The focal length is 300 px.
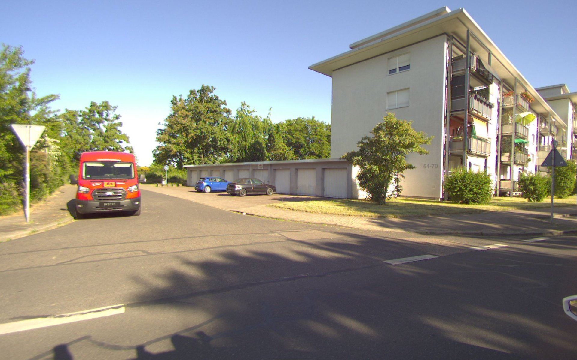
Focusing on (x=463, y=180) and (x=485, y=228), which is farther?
(x=463, y=180)

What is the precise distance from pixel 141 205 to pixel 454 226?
13151 millimetres

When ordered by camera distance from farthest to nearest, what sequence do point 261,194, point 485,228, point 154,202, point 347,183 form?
point 261,194 > point 347,183 > point 154,202 > point 485,228

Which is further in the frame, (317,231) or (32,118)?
(32,118)

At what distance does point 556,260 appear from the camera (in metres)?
5.76

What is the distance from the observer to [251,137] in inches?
1769

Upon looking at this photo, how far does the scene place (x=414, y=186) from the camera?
75.2ft

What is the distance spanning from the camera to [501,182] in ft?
100

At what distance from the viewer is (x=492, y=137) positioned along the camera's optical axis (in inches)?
1209

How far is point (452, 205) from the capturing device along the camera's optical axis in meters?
14.5

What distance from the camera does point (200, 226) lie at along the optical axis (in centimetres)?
857

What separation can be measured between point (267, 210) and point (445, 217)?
717 centimetres

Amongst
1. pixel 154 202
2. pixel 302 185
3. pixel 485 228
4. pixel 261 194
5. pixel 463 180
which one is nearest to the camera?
pixel 485 228

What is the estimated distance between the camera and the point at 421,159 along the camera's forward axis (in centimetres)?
2253

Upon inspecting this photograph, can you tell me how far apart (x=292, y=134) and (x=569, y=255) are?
61237 mm

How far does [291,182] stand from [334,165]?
4593 mm

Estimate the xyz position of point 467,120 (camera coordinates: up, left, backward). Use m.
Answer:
(4.95, -14.69, -24.59)

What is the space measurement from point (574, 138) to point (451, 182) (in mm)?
63103

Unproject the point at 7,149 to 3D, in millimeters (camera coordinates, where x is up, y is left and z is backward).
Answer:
(1208, 10766, -11264)

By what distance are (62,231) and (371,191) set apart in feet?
41.7

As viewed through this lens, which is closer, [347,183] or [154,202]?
[154,202]

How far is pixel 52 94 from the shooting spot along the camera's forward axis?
33.5 ft

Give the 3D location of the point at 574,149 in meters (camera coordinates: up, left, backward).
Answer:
(6.49, -59.19, -61.80)
